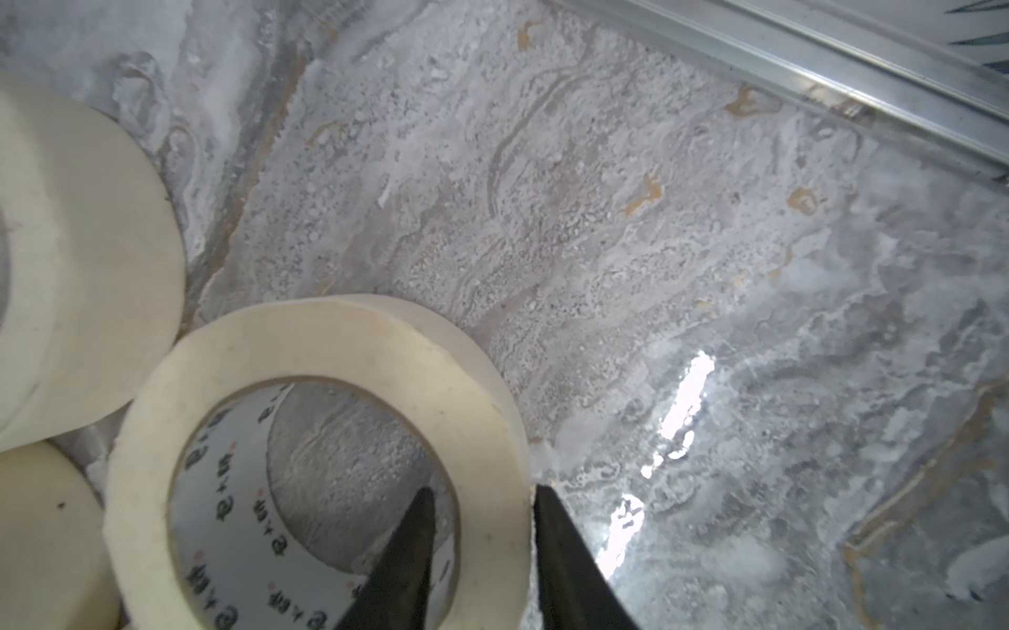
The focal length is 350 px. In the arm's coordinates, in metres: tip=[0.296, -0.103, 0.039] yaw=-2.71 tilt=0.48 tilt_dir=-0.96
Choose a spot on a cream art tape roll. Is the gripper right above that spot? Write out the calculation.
Cream art tape roll: pixel (92, 263)
Where the gripper would land: (490, 509)
Offset right in the image ~ -0.117 m
Offset up in the image ~ 0.062 m
Image right, in the arm's axes = (cos(yaw), sin(yaw)) = (cos(-2.71), sin(-2.71)) = (-0.908, -0.418)
Image up, in the arm's axes = (-sin(yaw), cos(yaw)) = (0.418, -0.908)
Move = offset right * image right + offset up * image up = -0.117 * (-0.908, -0.418) + 0.062 * (0.418, -0.908) = (0.132, -0.007) m
New position = tip + move = (0.296, -0.103) + (0.132, -0.007) = (0.428, -0.110) m
Distance to move = sqrt(0.132**2 + (-0.007)**2) = 0.132 m
Lined up (within 0.02 m)? 0.132 >= 0.02, so no
